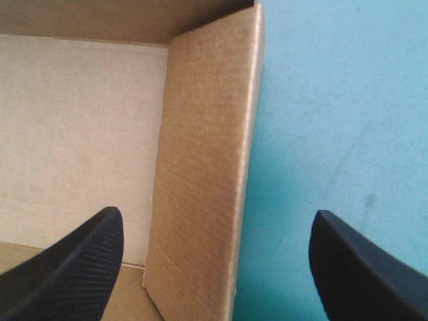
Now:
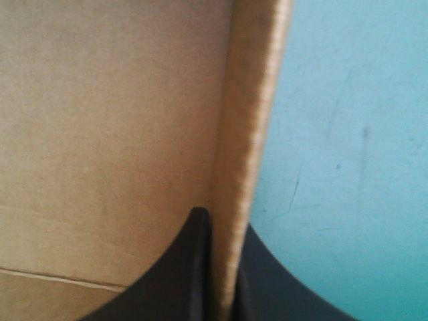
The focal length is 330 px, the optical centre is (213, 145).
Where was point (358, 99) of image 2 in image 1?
[368, 161]
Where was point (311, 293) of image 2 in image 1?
on the gripper
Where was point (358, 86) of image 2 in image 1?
[372, 146]
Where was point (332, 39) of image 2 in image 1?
[350, 88]
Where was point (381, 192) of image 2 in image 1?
hidden
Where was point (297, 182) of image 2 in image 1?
[282, 240]
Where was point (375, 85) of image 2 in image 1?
[392, 148]
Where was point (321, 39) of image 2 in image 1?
[337, 85]
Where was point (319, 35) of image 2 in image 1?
[335, 81]
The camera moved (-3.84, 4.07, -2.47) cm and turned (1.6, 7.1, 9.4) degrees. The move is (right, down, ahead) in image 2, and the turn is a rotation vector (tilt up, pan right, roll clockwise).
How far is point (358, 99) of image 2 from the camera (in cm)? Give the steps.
Match in image 1: (368, 161)
Lens distortion: small
Without the rotation = (368, 161) rotated by (-1.6, -7.1, -9.4) degrees = (322, 148)
Disparity in y = 148 - 99 = 49 px
Pixels from centre = 148 - 145 = 3 px
Depth = (focal length * move down - pixels from centre * move ahead) / disparity = (330 * 4.07 - 3 * (-2.47)) / 49 = (1343.1 - (-7.41)) / 49 = 1350.51 / 49 = 27.6 cm
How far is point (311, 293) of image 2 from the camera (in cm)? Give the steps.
Match in image 1: it moves with the camera, so can't triangulate
Depth ~ 7.0 cm
